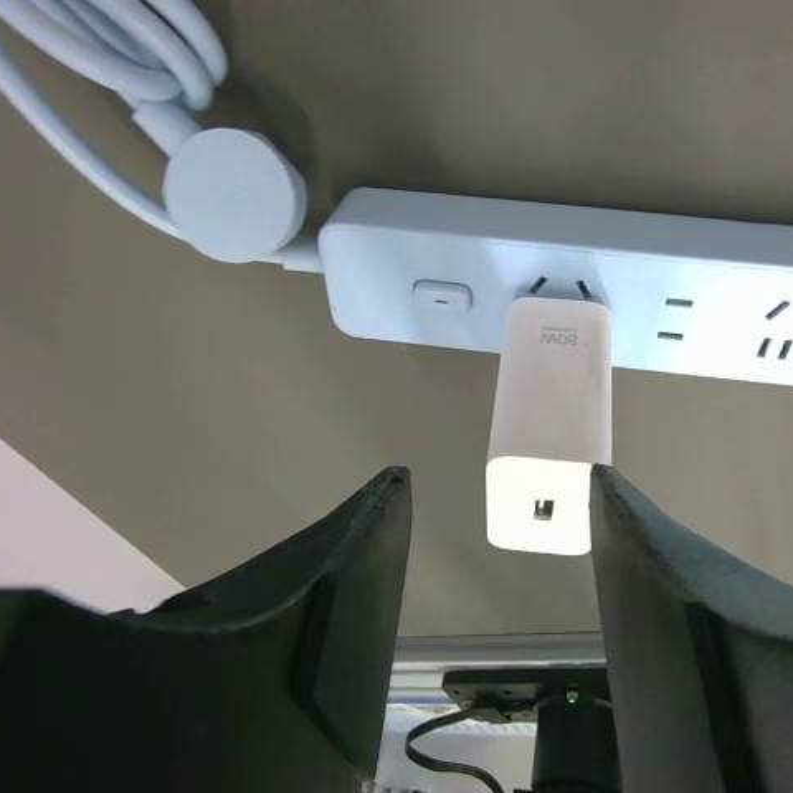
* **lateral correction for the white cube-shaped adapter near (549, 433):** right
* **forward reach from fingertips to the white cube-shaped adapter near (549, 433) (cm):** 1.5
